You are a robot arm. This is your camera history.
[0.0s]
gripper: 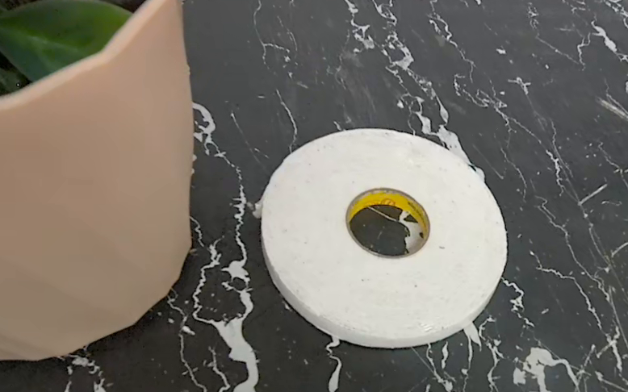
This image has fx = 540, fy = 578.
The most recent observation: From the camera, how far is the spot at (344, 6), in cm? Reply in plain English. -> The camera is separated from the spot at (344, 6) by 40.1cm.
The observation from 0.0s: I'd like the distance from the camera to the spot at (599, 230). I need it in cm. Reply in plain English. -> From where the picture was taken, the spot at (599, 230) is about 28.0cm away.
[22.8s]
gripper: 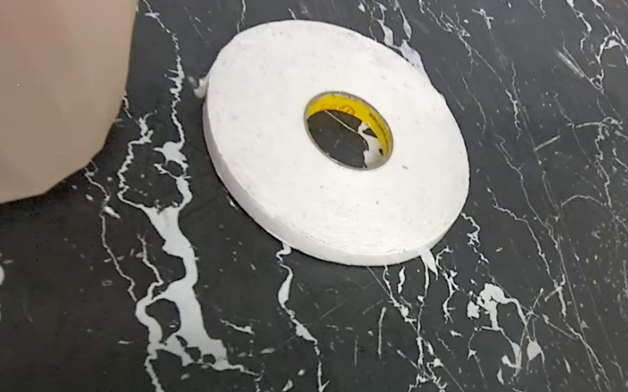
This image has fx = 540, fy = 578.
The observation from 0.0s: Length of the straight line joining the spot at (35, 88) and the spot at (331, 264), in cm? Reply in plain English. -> Measured point to point, the spot at (35, 88) and the spot at (331, 264) are 13.6cm apart.
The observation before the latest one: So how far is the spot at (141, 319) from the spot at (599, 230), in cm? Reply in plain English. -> The distance from the spot at (141, 319) to the spot at (599, 230) is 23.3cm.
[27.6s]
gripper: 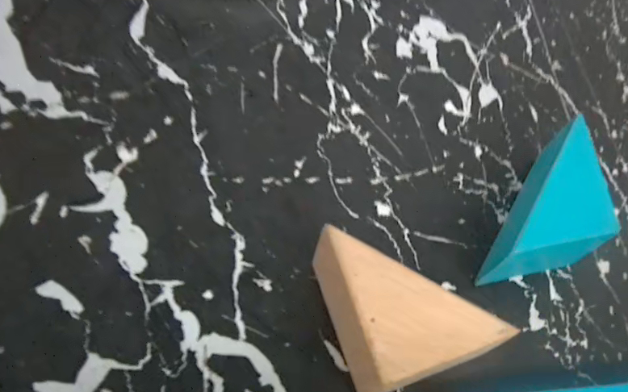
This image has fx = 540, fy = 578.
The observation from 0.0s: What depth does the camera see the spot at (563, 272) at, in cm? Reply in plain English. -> From the lens, the spot at (563, 272) is about 26.2cm away.
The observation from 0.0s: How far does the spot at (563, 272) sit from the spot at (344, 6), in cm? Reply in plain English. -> The spot at (563, 272) lies at a distance from the spot at (344, 6) of about 23.2cm.
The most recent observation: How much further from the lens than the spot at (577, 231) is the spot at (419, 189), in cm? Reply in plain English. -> Relative to the spot at (577, 231), the spot at (419, 189) is further back by 3.9cm.
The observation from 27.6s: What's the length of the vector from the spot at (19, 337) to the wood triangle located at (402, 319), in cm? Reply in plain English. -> The Euclidean distance from the spot at (19, 337) to the wood triangle located at (402, 319) measures 9.2cm.
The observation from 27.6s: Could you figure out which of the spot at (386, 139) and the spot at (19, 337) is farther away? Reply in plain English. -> Of the two, the spot at (386, 139) and the spot at (19, 337), the farther is the spot at (386, 139).
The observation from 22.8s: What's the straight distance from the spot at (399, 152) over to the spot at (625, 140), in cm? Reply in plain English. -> The distance separating the spot at (399, 152) and the spot at (625, 140) is roughly 18.4cm.
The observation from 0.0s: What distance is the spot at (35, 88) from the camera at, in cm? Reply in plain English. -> The distance from the camera to the spot at (35, 88) is 14.8cm.
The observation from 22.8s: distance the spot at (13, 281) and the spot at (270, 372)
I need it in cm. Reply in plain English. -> The estimated distance from the spot at (270, 372) to the spot at (13, 281) is 8.2cm.
